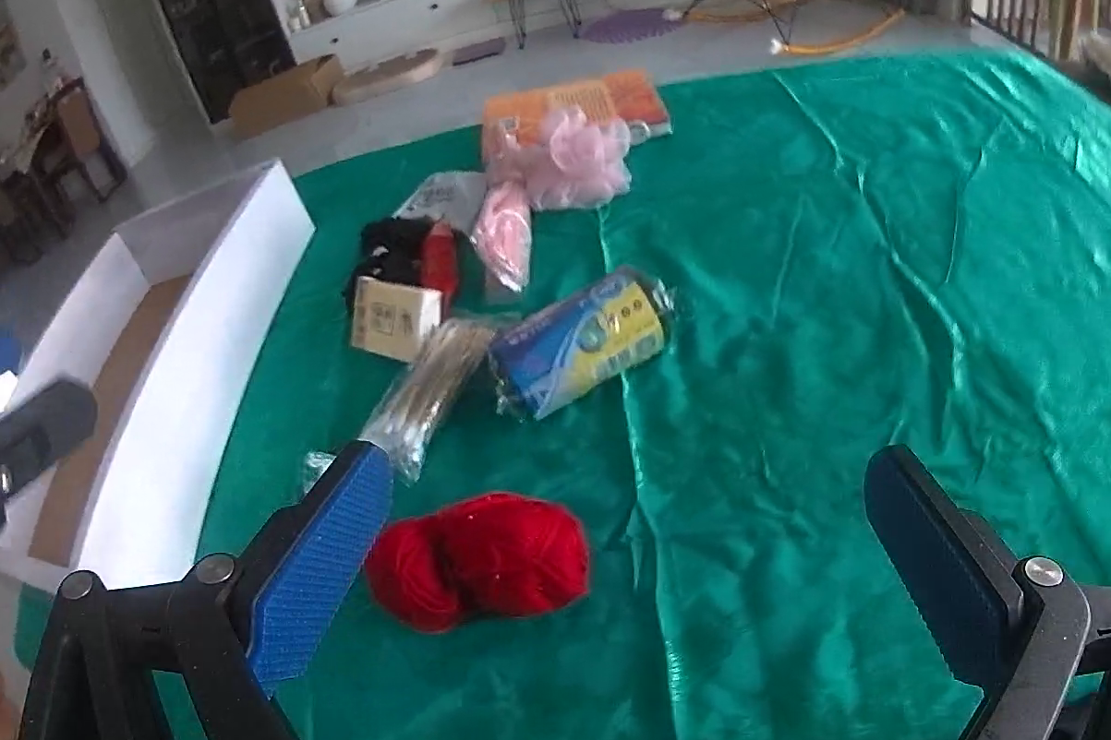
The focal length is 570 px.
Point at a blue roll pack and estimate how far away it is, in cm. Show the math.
Position in the image: (586, 352)
Edges: (497, 388), (669, 296)
Size in the image = √((669 − 497)² + (388 − 296)²) = 195 px
Real size ≈ 11.9 cm
Distance from the camera = focal length × real size ÷ size in the image = 570 × 11.9 ÷ 195 = 34.8 cm
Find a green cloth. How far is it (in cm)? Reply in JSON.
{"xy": [909, 273], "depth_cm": 38.7}
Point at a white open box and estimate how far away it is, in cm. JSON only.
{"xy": [198, 320], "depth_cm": 36.6}
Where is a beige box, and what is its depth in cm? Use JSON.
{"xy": [396, 317], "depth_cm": 39.6}
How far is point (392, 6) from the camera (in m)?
2.523
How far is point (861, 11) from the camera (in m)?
2.235
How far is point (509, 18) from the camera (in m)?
2.622
